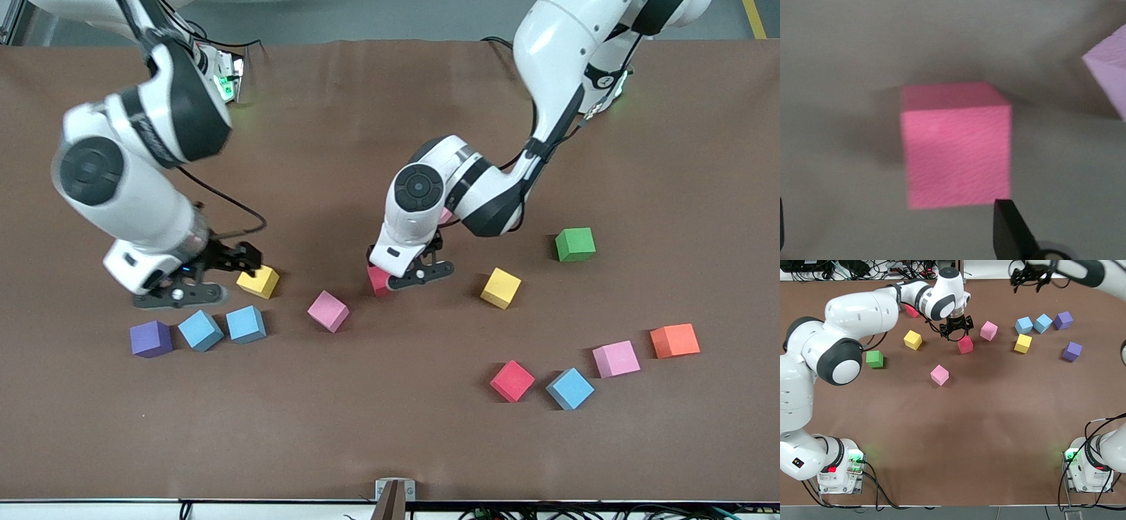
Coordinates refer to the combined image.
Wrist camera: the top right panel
finger alignment to the red block at (x=958, y=143): right: 0.036 m and up: 0.027 m
forward distance from the jaw tips along the approach axis to the red block at (x=958, y=143): 0.033 m
